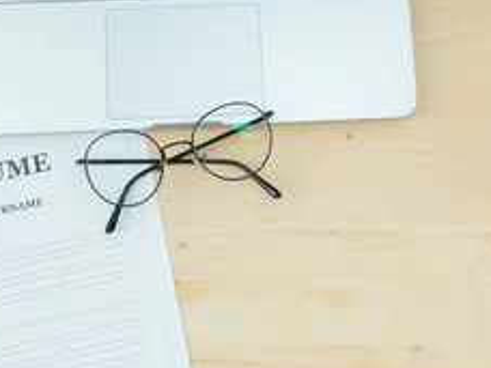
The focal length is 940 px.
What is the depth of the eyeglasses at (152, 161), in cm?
74.7
